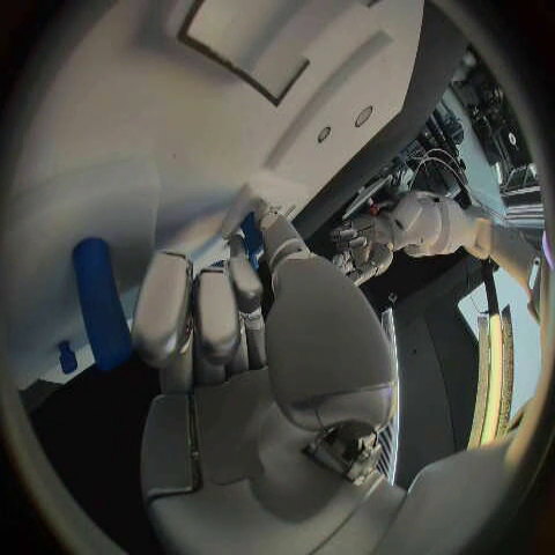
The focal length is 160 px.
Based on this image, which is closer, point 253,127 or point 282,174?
point 253,127

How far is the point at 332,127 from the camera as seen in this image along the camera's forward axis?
0.093 metres

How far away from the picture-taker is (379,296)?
7.813ft

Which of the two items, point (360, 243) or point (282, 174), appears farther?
point (360, 243)

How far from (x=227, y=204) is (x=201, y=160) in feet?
0.143

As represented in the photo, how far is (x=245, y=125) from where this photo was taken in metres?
0.063

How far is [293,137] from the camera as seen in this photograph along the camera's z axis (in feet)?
0.278

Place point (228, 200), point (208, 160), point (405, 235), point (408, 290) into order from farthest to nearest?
point (408, 290), point (405, 235), point (228, 200), point (208, 160)

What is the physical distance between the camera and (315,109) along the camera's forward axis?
2.79 inches

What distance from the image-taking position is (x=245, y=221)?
0.128 m

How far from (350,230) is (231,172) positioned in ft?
0.735

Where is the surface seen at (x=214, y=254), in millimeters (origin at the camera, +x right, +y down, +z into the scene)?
(-66, -20, 166)

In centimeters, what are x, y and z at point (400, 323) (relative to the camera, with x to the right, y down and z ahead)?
(205.2, 59.8, 196.9)

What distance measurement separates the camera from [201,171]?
0.227 ft

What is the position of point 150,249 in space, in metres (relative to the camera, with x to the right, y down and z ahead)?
(-0.073, -0.013, 0.075)

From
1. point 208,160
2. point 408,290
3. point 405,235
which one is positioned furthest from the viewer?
point 408,290

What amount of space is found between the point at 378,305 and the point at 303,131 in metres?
3.043

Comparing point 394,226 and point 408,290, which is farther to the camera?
point 408,290

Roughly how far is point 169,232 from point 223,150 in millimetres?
54

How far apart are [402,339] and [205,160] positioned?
2.691 metres

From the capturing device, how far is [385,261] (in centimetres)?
24.2

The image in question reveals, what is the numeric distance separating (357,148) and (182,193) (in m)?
0.205

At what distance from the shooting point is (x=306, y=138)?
89 mm
